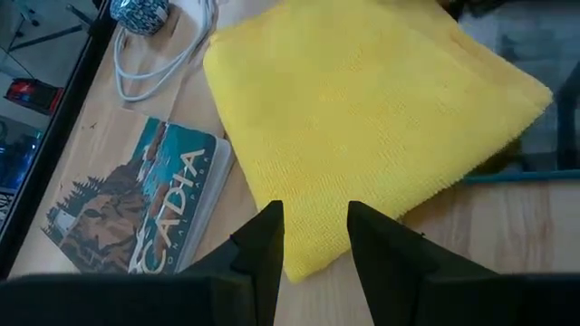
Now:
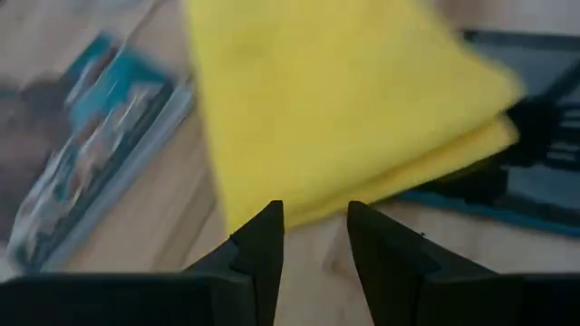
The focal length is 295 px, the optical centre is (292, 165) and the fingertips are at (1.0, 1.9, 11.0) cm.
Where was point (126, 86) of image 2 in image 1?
[178, 155]
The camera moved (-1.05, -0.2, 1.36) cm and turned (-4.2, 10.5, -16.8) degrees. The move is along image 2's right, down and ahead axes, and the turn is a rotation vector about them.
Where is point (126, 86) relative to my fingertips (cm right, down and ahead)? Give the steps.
In image 1: (178, 155)
Lens distortion: small
Corrected for the turn = (178, 155) rotated by (4.2, -10.5, 16.8) degrees = (122, 87)
Disparity in x = 122 − 126 = -4 px, too small to triangulate
Depth by eye ≈ 20.3 cm
Right of the camera ≈ -11.6 cm
Down from the camera ≈ -5.5 cm
Offset = (right, down, depth) − fingertips = (-11.6, -5.5, 20.3) − (1.0, 1.9, 11.0) = (-12.6, -7.4, 9.3) cm
Would the fingertips close on that exact spot? no
